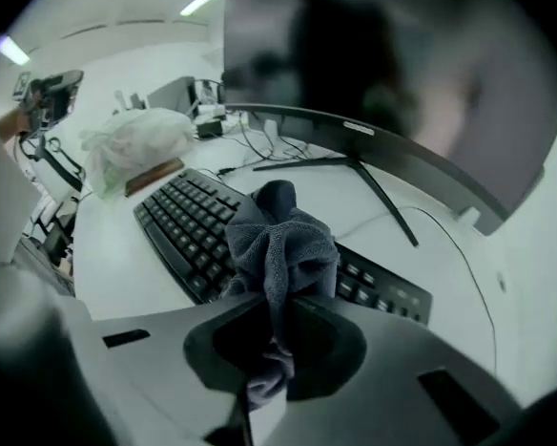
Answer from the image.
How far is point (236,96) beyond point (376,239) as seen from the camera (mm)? About 64 mm further away.
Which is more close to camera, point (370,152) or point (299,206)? Point (299,206) is closest.
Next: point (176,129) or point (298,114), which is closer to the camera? Point (298,114), I think.
